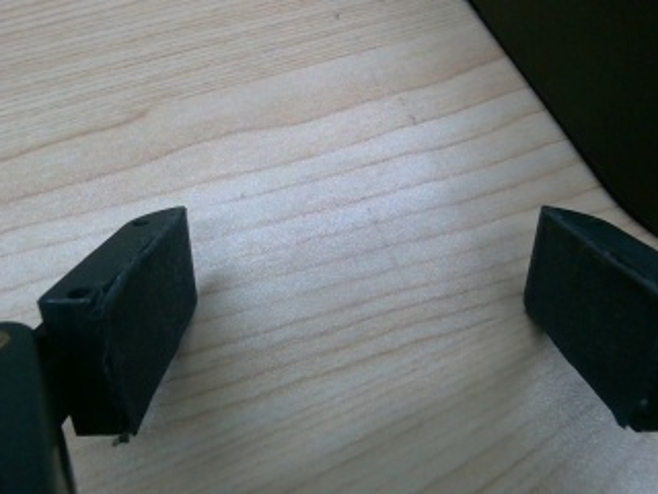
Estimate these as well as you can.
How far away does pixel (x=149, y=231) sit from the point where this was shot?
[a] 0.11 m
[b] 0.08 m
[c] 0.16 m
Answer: [b]
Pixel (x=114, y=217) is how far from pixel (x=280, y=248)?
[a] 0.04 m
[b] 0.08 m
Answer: [a]
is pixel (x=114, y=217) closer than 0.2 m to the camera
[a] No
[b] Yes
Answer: [b]
